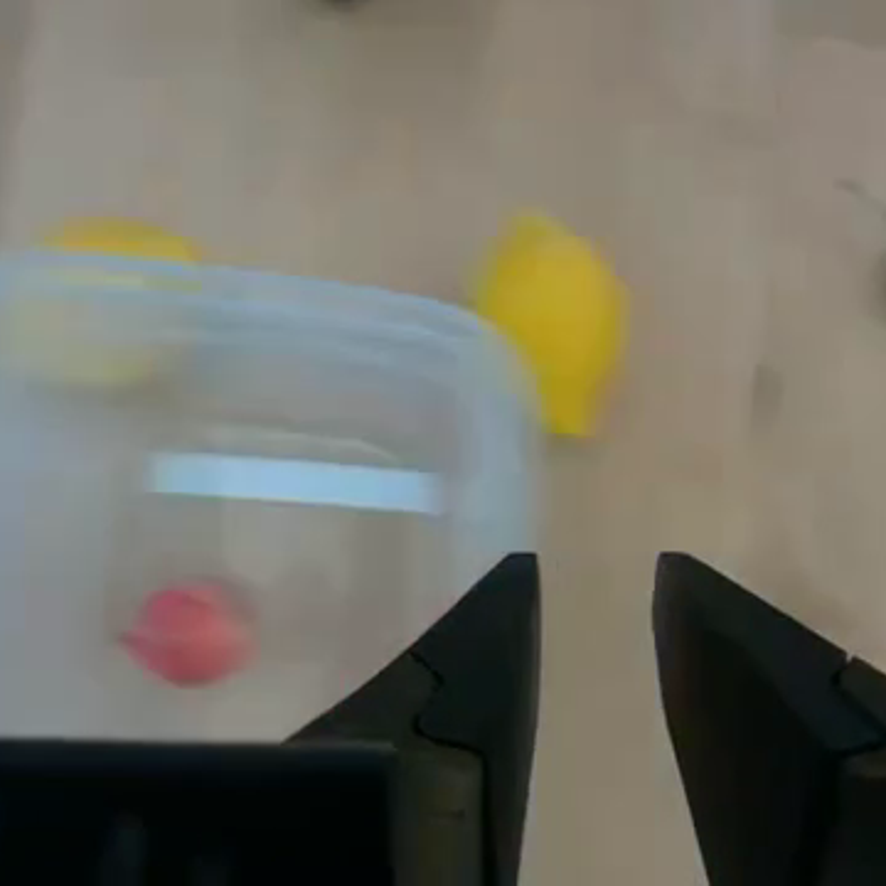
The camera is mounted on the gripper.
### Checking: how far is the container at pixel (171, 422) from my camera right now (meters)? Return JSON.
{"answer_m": 0.23}

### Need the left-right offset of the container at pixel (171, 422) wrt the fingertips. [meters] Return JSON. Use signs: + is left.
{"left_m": 0.11}

